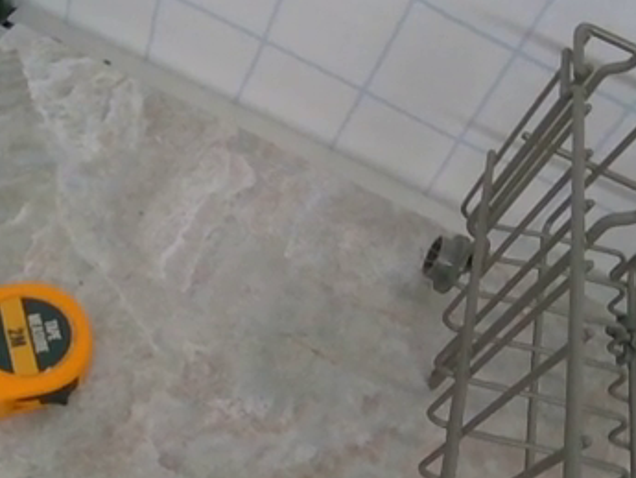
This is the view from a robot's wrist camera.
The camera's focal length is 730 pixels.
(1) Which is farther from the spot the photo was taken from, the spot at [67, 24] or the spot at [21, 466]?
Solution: the spot at [67, 24]
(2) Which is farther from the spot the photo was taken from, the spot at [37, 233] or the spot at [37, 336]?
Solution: the spot at [37, 233]
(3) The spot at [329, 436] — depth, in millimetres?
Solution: 360 mm
